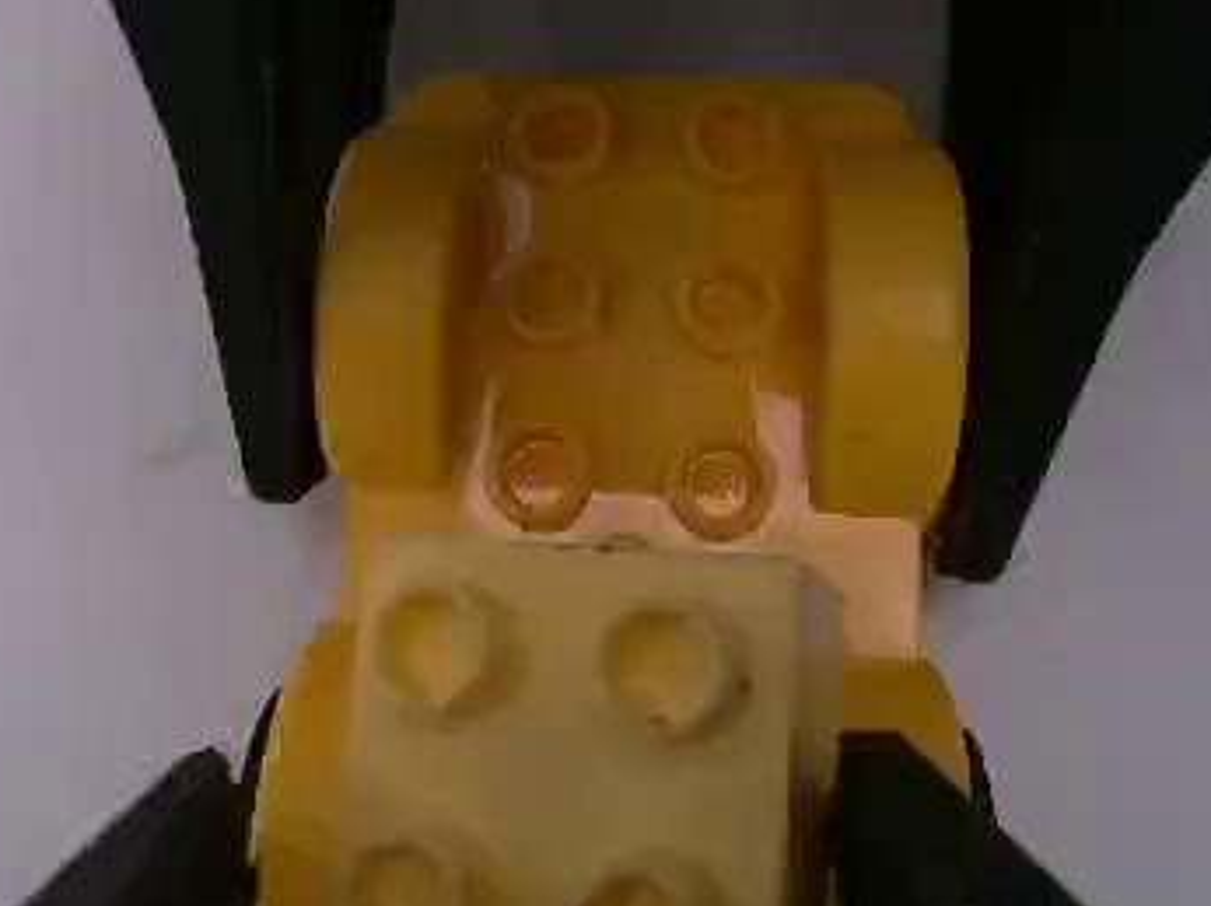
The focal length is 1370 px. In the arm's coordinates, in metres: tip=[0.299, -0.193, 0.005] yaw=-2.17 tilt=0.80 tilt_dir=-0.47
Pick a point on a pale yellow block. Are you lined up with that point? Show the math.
Pale yellow block: pixel (558, 851)
Spot straight below the gripper: (544, 816)
Gap right in the picture ≈ 0.003 m
Gap up in the picture ≈ -0.002 m
Picture right, in the arm's axes = (cos(yaw), sin(yaw)) = (cos(-2.17), sin(-2.17)) = (-0.564, -0.826)
Picture up, in the arm's axes = (-sin(yaw), cos(yaw)) = (0.826, -0.564)
Move = gap right * picture right + gap up * picture up = 0.003 * (-0.564, -0.826) + (-0.002) * (0.826, -0.564) = (-0.003, -0.001) m
Target = tip + move = (0.299, -0.193) + (-0.003, -0.001) = (0.296, -0.194) m
Length of the move = sqrt((-0.003)^2 + (-0.001)^2) = 0.003 m
Lined up (within 0.02 m)? 0.003 < 0.02, so yes
